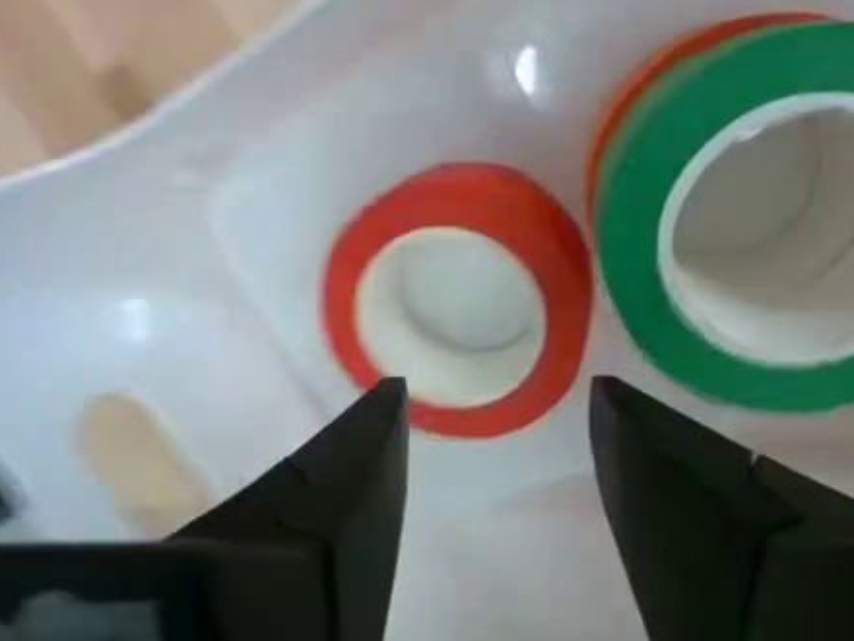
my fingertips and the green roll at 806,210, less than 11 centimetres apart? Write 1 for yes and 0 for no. 1
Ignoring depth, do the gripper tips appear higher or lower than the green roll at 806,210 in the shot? lower
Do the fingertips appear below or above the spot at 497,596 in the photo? above
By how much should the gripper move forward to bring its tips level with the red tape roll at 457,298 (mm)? 57
